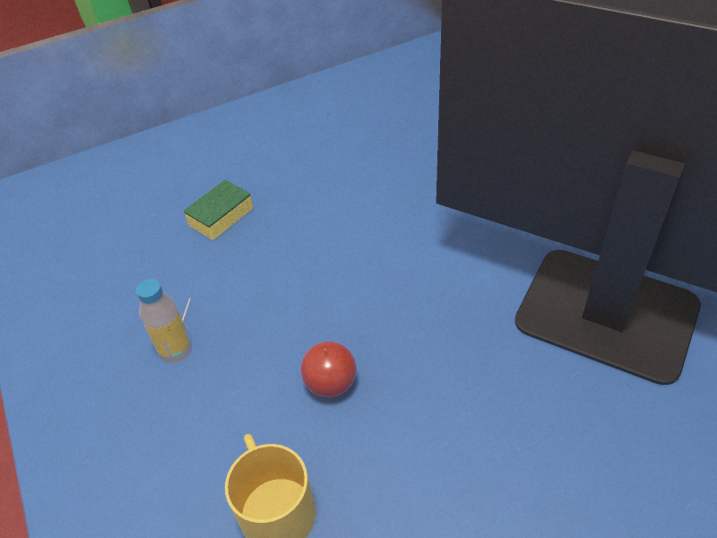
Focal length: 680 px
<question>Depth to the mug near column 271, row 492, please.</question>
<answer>About 80.2 cm</answer>
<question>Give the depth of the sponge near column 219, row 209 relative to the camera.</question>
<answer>About 109.5 cm</answer>
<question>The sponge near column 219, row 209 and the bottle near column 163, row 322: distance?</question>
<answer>About 27.4 cm</answer>
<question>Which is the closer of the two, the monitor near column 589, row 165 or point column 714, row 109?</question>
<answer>Point column 714, row 109</answer>
